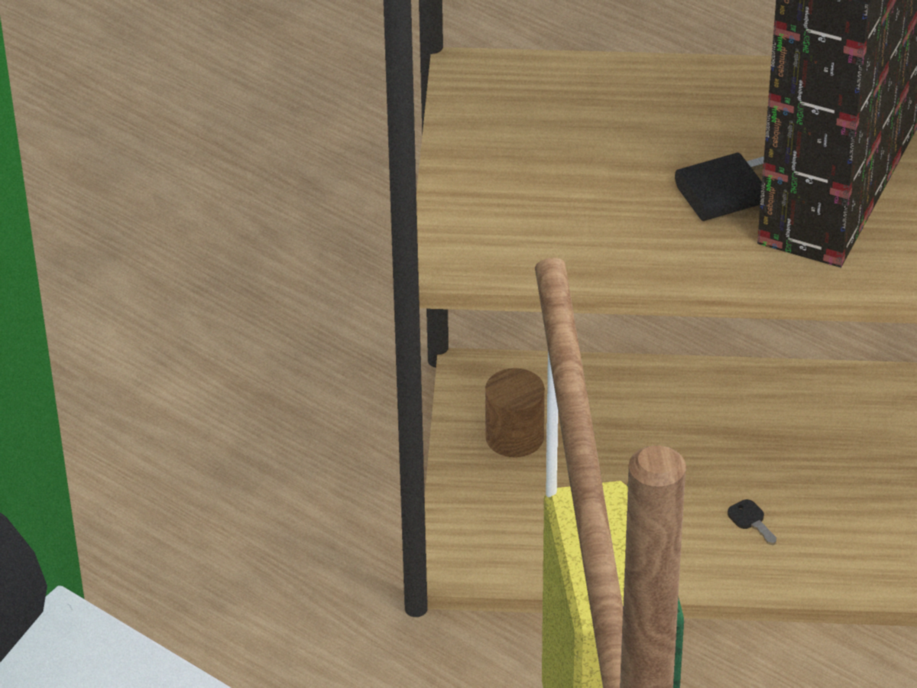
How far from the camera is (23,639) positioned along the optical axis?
1105 mm

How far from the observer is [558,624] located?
0.87 m

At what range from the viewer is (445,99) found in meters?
2.06

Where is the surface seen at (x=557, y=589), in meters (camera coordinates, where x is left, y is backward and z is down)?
(-0.028, -0.863, 0.070)

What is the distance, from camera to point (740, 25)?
261.6 centimetres

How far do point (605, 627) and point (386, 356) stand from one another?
1.56m

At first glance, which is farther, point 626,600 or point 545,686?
point 545,686

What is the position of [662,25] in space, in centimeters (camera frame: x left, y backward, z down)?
(-17.8, -261.8, -27.7)

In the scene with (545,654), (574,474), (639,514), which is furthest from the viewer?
(545,654)

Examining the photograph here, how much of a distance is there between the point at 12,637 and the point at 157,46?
1.73 meters

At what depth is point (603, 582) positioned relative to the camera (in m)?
0.77

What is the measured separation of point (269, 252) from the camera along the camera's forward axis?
2408 millimetres

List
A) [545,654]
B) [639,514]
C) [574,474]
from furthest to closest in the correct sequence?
[545,654] → [574,474] → [639,514]

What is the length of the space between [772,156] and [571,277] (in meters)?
0.15

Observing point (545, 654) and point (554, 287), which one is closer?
point (554, 287)

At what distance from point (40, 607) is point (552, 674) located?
161 mm

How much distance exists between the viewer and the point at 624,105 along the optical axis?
2.06 m

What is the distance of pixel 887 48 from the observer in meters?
1.87

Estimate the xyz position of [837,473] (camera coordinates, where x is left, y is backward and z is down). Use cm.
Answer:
(-27.7, -220.4, 9.5)

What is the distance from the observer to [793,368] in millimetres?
2285

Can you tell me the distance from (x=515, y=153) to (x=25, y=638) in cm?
96.6

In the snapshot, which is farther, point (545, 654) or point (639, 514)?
point (545, 654)

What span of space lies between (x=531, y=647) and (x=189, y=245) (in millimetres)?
504
